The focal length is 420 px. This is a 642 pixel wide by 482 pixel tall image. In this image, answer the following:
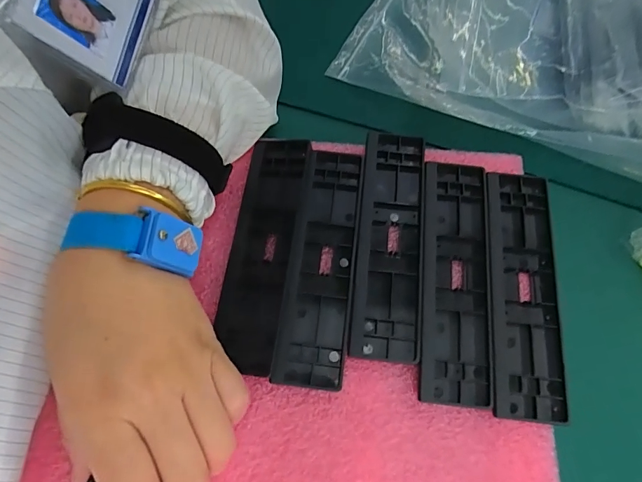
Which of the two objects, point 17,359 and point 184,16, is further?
point 184,16

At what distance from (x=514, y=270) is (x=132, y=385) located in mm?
231

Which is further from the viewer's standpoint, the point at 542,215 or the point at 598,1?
the point at 598,1

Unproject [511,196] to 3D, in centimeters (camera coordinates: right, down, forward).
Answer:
(13.2, -3.1, 29.0)

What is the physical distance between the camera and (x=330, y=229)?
10.96 inches

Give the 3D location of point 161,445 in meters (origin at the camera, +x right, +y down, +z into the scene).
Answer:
(-0.070, 0.090, 0.183)

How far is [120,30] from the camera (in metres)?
0.235

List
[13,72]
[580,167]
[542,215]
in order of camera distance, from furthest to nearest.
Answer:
[580,167] > [542,215] > [13,72]

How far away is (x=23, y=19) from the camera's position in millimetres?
199

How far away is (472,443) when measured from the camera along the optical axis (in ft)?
0.779

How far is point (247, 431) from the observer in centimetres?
23.9

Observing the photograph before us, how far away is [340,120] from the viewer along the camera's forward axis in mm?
339

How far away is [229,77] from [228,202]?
8.1cm

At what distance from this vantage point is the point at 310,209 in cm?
28.1

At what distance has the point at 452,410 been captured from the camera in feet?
0.799

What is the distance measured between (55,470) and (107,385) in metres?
0.096

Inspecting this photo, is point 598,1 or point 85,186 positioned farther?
point 598,1

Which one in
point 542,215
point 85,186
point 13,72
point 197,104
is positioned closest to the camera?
point 13,72

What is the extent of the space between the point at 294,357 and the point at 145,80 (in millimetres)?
183

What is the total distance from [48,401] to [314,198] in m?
0.197

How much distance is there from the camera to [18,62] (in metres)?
0.194

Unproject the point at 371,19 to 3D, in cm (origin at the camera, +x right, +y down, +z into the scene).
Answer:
(4.6, -19.9, 37.5)

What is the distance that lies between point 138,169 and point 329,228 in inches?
4.76
